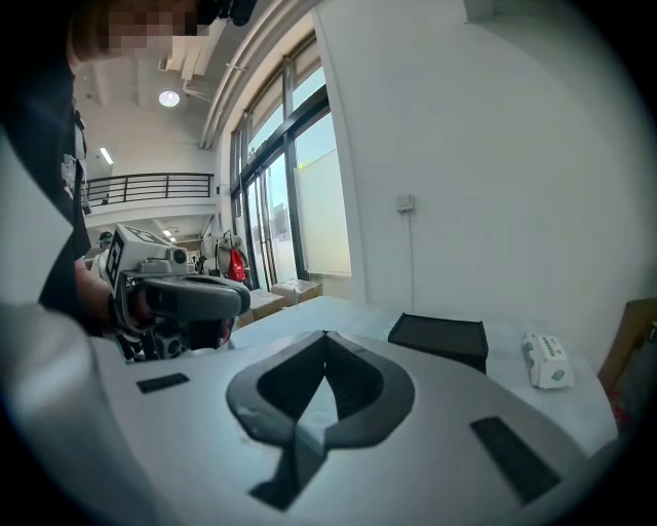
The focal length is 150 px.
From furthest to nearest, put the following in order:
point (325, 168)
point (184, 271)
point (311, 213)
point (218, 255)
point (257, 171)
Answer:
point (218, 255)
point (257, 171)
point (311, 213)
point (325, 168)
point (184, 271)

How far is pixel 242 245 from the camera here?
110.92 inches

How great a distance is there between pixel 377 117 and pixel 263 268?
2579 mm

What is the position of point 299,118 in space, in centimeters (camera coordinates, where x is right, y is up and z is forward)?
(-33.8, 161.9, 142.5)

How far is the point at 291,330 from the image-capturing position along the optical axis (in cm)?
59.8

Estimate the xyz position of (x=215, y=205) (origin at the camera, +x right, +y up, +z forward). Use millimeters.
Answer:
(-3191, 1460, 3673)

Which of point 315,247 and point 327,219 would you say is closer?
point 327,219

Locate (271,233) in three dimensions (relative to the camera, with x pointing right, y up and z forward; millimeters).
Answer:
(-865, 367, 2260)

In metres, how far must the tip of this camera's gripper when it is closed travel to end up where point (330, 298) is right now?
0.849

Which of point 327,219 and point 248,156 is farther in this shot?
point 248,156

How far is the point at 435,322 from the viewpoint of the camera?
39.2 cm

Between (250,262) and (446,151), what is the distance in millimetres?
3197

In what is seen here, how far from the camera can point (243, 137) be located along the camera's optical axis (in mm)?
2696

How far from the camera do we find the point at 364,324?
0.585 m

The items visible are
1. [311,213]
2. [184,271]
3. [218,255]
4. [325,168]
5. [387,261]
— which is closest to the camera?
[184,271]

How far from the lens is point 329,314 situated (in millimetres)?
715

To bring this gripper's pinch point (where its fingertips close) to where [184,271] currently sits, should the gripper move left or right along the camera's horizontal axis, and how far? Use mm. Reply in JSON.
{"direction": "left", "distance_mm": 173}

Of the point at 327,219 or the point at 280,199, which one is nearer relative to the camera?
the point at 327,219

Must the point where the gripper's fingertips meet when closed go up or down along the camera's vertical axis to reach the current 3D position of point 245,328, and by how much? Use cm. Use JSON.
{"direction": "down", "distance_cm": 27.3}

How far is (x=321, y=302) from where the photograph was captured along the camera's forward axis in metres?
0.885

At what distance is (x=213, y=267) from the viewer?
125.22 inches

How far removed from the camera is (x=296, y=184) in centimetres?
176.0

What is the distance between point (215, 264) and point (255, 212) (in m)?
1.743

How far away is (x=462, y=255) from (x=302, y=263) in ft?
5.160

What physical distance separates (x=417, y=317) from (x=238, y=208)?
3.840 metres

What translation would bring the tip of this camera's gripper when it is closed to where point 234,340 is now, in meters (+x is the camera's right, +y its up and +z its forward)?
(-0.372, -0.282, 0.419)

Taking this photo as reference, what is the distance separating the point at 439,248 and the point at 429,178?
1.145 ft
